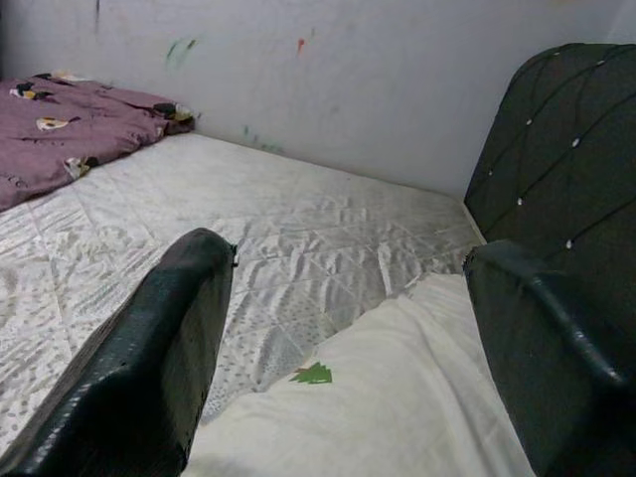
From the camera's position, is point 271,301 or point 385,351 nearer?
point 385,351

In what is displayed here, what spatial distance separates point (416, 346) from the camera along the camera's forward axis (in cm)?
45.7

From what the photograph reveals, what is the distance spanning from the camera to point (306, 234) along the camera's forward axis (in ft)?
3.337

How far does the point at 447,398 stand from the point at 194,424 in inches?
14.50

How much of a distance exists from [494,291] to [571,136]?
3.181ft

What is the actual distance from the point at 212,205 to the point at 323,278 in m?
0.381

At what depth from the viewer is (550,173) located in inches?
36.70

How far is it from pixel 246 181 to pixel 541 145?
80.3 centimetres

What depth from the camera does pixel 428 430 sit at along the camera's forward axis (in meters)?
0.365

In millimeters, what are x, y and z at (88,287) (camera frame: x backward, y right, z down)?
(-675, -382, 89)

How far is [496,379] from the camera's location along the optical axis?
0.092m

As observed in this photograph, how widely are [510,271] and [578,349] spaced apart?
0.022 meters

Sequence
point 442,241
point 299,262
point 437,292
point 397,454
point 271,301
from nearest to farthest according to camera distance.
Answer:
point 397,454, point 437,292, point 271,301, point 299,262, point 442,241

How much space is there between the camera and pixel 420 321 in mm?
506

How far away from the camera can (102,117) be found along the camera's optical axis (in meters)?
1.348

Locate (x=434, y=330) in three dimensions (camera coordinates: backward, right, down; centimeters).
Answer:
(-48.8, 13.9, 11.5)

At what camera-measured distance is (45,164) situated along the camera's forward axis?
0.980 metres

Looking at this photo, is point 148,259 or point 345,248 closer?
point 148,259

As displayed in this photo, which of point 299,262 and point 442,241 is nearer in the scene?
point 299,262

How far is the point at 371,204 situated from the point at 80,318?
0.877m

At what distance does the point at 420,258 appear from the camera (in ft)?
3.368

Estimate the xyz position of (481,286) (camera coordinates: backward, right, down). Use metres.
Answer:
(-0.097, 0.039, 0.012)

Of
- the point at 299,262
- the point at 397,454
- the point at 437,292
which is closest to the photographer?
the point at 397,454
